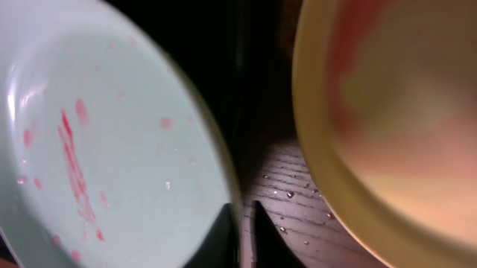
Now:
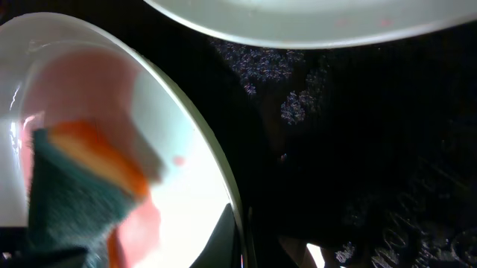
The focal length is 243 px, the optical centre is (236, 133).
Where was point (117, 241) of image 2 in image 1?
out of view
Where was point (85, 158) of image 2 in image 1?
out of view
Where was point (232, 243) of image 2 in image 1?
on the gripper
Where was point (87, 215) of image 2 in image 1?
out of view
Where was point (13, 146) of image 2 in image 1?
out of view
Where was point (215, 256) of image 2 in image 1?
on the gripper
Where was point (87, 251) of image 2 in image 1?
out of view
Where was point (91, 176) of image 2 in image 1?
out of view
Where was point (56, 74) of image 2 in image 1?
out of view
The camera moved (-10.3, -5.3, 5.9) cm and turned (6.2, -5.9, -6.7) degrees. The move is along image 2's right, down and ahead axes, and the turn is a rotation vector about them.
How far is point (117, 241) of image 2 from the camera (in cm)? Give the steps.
Match in image 1: out of view, so can't triangulate
Depth by eye ≈ 13.7 cm
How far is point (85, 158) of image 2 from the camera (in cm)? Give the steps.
Match in image 1: out of view, so can't triangulate
Depth by eye ≈ 10.8 cm
